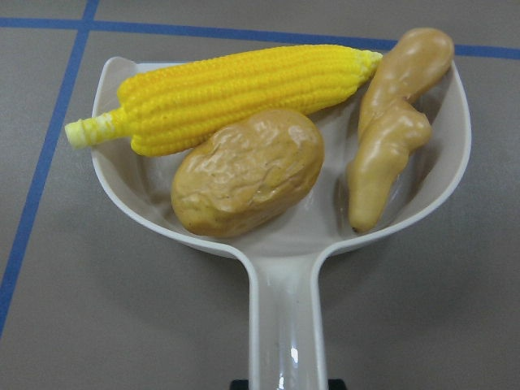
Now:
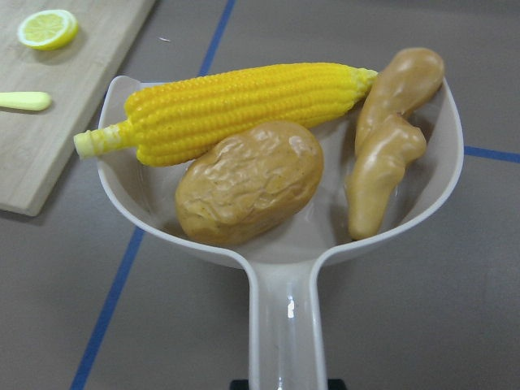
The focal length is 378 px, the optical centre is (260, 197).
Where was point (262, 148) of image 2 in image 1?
moved
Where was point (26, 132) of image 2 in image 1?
out of view
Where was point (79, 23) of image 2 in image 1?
out of view
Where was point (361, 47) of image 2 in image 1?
out of view
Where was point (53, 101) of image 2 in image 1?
out of view
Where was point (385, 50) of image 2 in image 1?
out of view
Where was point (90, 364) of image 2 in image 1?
out of view
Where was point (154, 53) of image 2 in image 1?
out of view
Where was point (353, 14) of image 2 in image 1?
out of view
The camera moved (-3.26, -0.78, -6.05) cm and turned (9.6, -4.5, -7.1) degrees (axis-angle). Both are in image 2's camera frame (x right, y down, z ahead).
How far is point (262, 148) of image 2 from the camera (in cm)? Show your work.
Same point in image 1: it moved, so can't triangulate
Depth ≈ 19.3 cm
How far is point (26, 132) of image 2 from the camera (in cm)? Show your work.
Same point in image 1: out of view, so can't triangulate
Depth ≈ 36.9 cm
